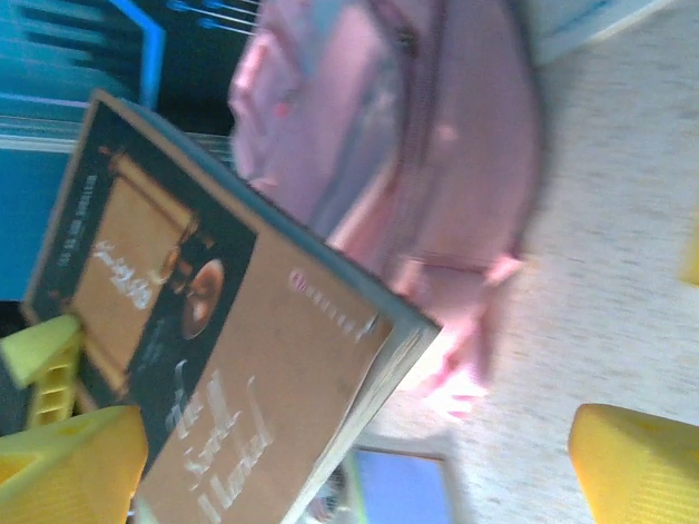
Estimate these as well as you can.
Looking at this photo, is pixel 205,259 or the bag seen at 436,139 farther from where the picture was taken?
The bag seen at 436,139.
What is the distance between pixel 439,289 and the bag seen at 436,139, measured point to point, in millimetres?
76 millimetres.
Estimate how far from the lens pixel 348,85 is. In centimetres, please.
30.5 centimetres.
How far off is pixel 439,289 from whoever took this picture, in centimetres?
22.6 centimetres.
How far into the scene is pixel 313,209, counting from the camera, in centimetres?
36.8 centimetres.
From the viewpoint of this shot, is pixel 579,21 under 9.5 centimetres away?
Nope.
